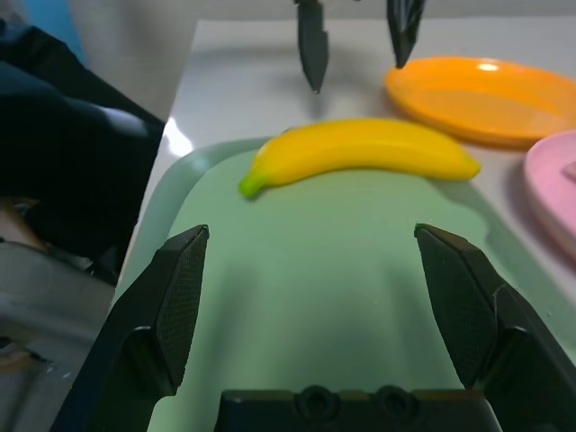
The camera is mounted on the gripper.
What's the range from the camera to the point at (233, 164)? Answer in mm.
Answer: Depth: 263 millimeters.
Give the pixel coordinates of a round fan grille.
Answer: This photo doesn't show any round fan grille.
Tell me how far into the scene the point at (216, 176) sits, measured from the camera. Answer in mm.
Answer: Roughly 249 millimeters from the viewpoint.
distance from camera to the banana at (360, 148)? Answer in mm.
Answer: Its depth is about 242 millimeters.
